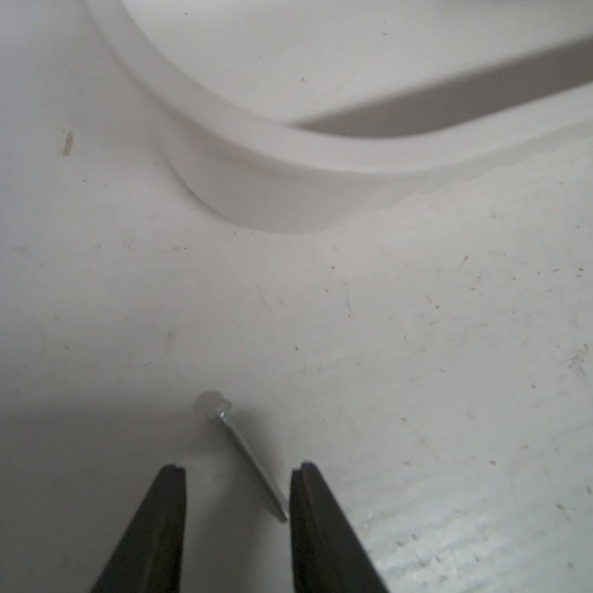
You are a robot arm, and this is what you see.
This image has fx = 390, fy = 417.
Question: Tell me the end-effector-frame translation to the screw at pixel (221, 415). (in centimetres)
Answer: left 0.5, up 0.0, forward 1.8

